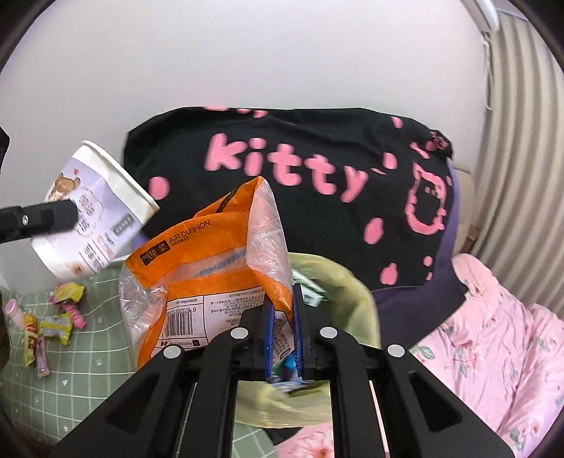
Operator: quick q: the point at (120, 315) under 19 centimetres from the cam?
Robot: No.
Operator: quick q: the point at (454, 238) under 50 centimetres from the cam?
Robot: No.
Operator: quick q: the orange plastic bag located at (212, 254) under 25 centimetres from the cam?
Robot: Yes.
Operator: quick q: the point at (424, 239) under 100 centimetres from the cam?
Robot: Yes.
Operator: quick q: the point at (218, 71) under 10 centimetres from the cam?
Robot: No.
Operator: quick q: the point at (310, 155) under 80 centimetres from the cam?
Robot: Yes.
